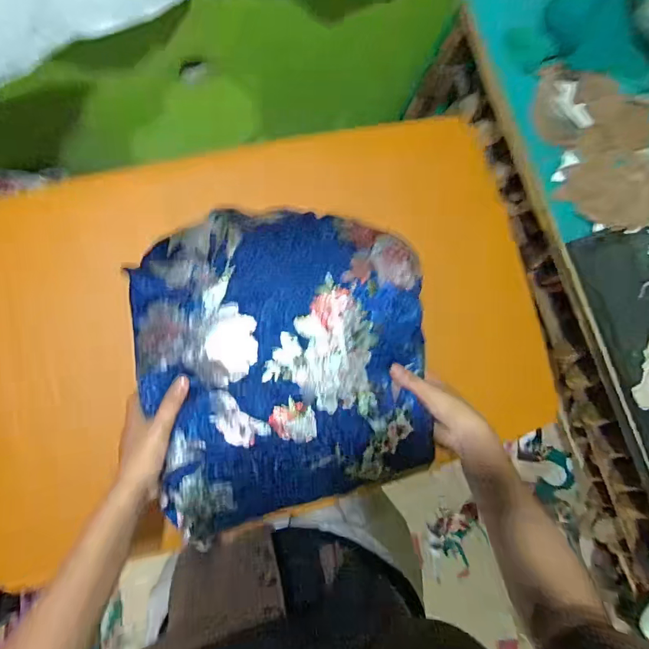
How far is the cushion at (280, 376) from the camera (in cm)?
48.2
